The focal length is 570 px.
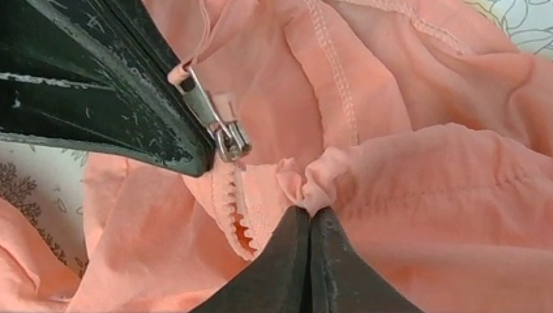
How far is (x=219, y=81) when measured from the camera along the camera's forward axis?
24.8 centimetres

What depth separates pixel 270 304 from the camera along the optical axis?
83mm

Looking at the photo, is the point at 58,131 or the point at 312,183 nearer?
the point at 312,183

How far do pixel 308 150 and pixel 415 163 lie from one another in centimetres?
8.4

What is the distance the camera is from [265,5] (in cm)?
24.9

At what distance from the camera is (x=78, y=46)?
16.9 centimetres

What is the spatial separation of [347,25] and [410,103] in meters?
0.045

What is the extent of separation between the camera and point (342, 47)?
0.805ft

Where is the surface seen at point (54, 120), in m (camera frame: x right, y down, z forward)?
(-0.073, -0.012, 0.190)

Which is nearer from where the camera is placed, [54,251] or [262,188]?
[262,188]

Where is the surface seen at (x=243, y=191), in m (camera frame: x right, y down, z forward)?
(-0.009, 0.010, 0.164)

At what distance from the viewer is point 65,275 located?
0.248m

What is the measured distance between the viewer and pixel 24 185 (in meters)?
0.287

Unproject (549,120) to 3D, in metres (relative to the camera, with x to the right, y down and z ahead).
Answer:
(0.110, -0.014, 0.219)

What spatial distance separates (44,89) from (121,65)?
3.6 centimetres

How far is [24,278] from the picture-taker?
23.4 centimetres

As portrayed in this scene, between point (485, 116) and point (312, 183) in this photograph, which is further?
point (485, 116)

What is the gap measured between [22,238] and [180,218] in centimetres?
7.0

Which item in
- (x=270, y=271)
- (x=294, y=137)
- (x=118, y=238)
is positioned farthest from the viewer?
(x=294, y=137)

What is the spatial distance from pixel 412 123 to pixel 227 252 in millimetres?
95

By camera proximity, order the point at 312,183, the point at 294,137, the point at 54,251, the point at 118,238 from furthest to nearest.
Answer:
the point at 54,251 → the point at 294,137 → the point at 118,238 → the point at 312,183

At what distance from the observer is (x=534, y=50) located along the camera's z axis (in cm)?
23.8

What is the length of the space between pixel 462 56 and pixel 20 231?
204 millimetres
